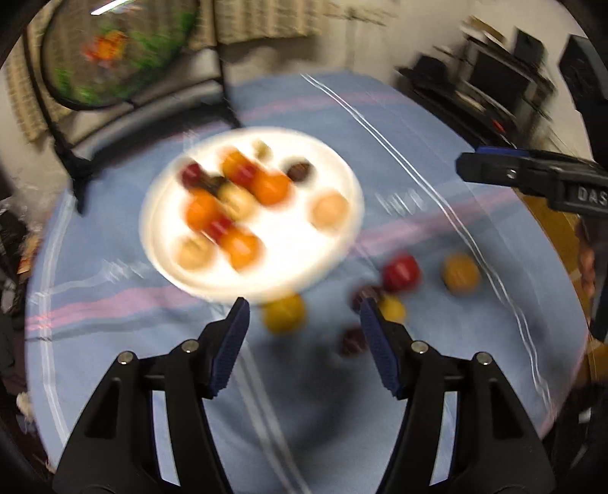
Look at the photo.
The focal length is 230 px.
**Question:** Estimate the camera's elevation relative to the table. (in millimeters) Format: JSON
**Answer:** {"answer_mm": 215}

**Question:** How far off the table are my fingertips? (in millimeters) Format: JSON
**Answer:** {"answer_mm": 85}

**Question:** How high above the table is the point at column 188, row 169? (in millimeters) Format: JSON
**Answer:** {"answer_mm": 34}

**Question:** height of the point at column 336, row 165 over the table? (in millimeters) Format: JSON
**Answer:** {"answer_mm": 23}

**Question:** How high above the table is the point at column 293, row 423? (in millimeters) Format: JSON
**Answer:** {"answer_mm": 0}

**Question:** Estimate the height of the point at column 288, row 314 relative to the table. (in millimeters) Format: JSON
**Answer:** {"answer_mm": 30}

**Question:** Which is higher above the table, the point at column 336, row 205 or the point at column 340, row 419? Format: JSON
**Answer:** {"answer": "point at column 336, row 205"}

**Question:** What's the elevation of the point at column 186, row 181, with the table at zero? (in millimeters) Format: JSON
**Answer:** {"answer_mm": 25}

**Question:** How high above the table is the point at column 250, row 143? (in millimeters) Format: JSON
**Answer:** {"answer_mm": 16}

